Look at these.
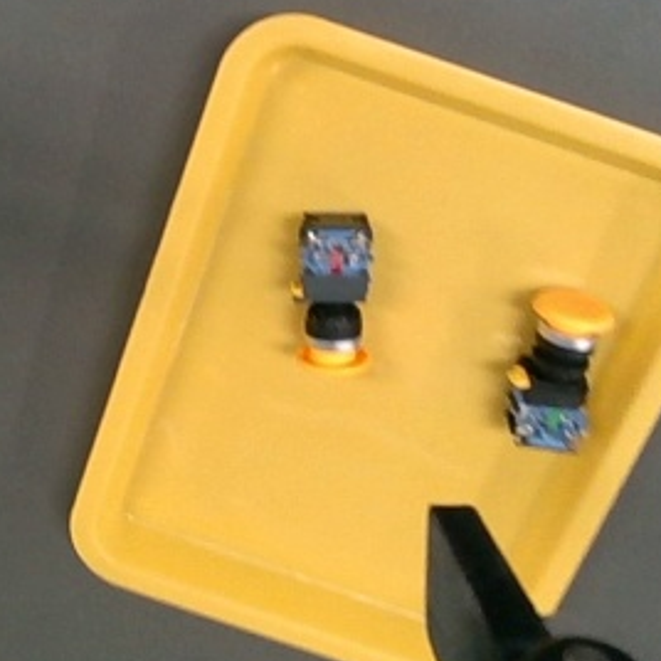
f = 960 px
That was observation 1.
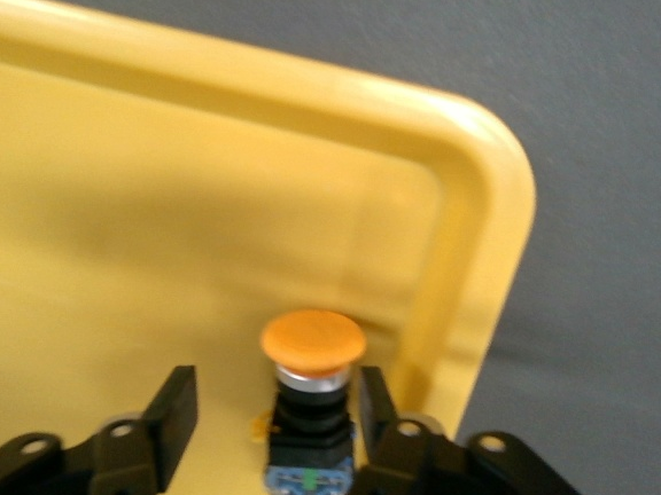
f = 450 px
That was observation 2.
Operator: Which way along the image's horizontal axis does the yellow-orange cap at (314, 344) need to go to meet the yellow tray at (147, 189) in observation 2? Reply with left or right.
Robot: left
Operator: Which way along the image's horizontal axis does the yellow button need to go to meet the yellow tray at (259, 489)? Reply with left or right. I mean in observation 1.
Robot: left
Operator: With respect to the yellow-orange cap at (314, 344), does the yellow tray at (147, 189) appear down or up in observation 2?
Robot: up
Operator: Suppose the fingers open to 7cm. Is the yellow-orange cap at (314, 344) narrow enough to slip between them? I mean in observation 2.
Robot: yes
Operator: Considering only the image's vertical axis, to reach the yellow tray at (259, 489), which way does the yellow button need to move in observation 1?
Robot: down
